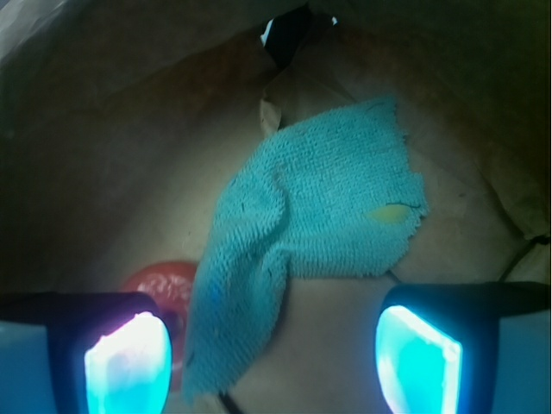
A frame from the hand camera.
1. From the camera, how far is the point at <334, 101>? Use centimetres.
15.0 centimetres
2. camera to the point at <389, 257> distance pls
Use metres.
0.127 metres
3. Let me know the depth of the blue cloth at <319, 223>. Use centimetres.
13.7 centimetres
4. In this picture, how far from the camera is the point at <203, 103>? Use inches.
5.9 inches
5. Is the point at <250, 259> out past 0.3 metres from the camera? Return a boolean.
False
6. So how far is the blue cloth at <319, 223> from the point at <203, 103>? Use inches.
3.5 inches
